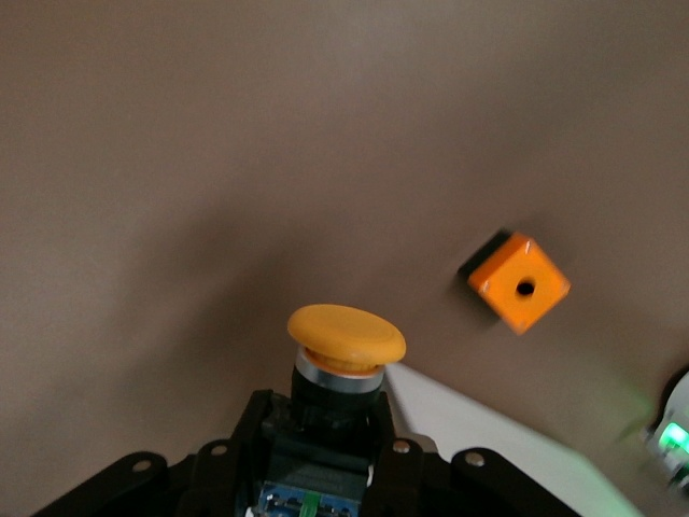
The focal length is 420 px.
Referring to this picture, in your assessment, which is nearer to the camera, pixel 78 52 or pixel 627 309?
pixel 78 52

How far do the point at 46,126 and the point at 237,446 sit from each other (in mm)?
425

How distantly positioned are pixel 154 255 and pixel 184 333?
9.5cm

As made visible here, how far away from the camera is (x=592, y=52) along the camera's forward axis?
0.435 metres

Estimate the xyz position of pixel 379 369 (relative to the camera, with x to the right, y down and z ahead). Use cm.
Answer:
(1.0, 3.5, 13.5)

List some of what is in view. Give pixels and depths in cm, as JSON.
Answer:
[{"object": "button", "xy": [345, 343], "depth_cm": 12.6}, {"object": "orange cube", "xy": [518, 283], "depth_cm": 43.4}]

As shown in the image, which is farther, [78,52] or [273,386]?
[273,386]

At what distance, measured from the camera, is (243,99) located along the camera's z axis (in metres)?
0.414

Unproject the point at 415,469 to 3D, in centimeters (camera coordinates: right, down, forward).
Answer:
(1.7, 5.3, 10.6)

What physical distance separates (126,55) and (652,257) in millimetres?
632

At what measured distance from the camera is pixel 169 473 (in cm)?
11.3

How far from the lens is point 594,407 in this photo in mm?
570

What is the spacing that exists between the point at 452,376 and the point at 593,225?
25.0 cm

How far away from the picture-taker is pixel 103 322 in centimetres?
45.6

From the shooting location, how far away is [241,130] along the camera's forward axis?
421mm

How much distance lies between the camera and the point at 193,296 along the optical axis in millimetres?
463

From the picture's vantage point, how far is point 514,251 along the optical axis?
431 mm

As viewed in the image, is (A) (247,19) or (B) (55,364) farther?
(B) (55,364)
